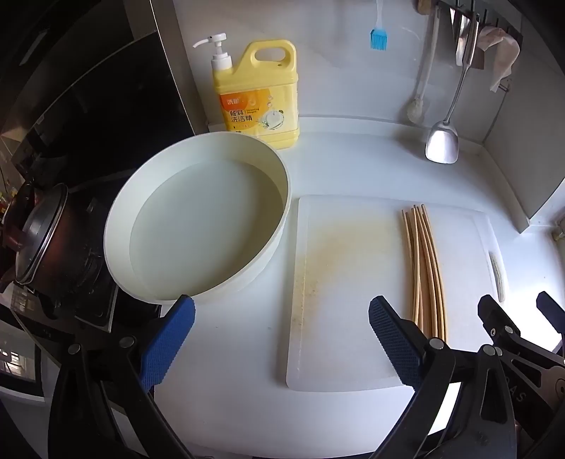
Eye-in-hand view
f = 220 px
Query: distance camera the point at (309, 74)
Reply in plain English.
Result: Somewhere near 32.8 centimetres.
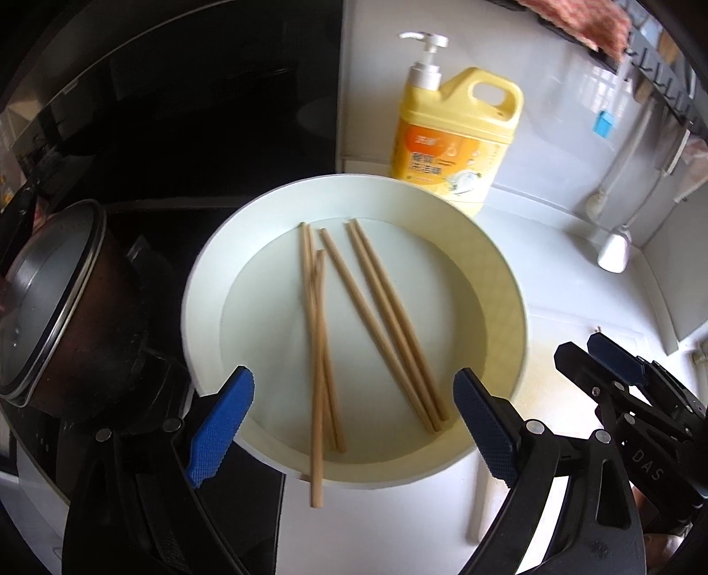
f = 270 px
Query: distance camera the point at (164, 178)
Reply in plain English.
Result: Somewhere near 31.8 centimetres.
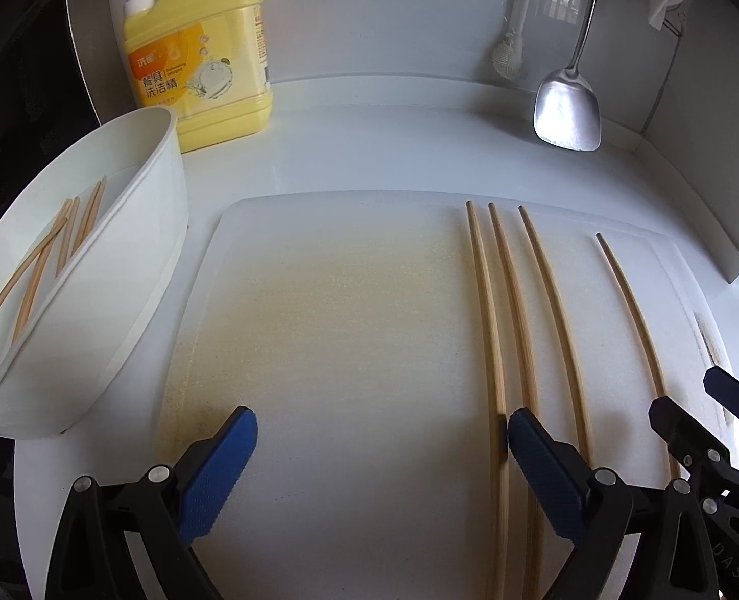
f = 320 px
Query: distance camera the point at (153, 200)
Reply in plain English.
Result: Somewhere near 12.4 centimetres.
